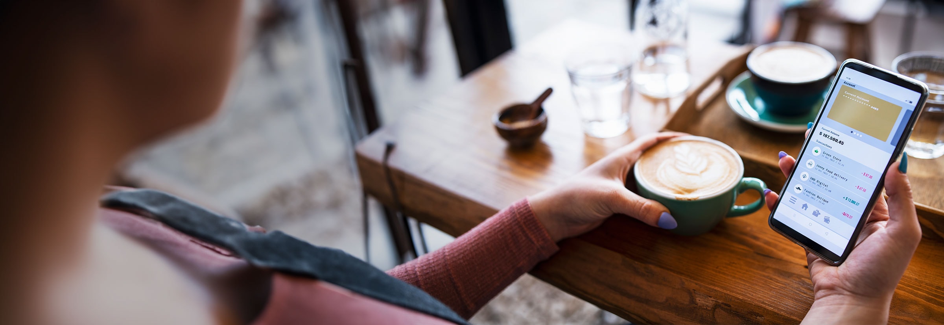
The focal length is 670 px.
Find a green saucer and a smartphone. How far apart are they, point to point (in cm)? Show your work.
Green saucer: pixel (757, 110), depth ~ 71.2 cm
Smartphone: pixel (847, 159), depth ~ 50.4 cm
Offset in the image plane ~ 5.7 cm
Depth offset = 71.2 - 50.4 = 20.8 cm
Distance = sqrt(offset in the image plane**2 + depth offset**2) = sqrt(5.7**2 + 20.8**2) = 21.6 cm
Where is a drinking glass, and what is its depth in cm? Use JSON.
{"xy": [601, 88], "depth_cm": 72.5}
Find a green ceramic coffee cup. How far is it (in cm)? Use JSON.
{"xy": [705, 203], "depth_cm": 56.2}
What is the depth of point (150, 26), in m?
0.31
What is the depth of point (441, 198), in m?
0.73
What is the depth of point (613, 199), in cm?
59.1
